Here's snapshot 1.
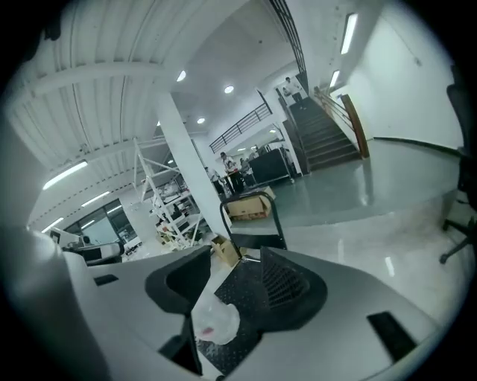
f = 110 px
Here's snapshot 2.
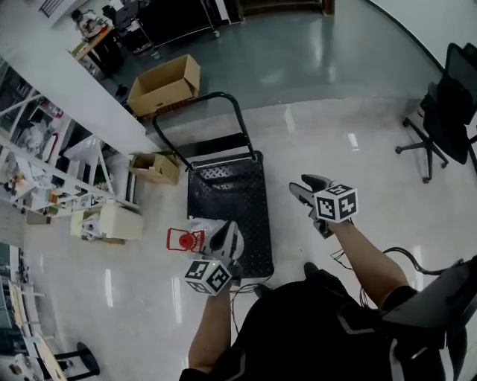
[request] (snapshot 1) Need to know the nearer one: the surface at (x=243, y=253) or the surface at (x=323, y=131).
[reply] The surface at (x=243, y=253).
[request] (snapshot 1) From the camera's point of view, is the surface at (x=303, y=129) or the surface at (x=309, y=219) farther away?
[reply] The surface at (x=303, y=129).
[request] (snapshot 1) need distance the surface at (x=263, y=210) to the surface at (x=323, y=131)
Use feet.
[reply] 10 feet.
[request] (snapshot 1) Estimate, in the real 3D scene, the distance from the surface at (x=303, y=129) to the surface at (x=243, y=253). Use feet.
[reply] 13 feet.
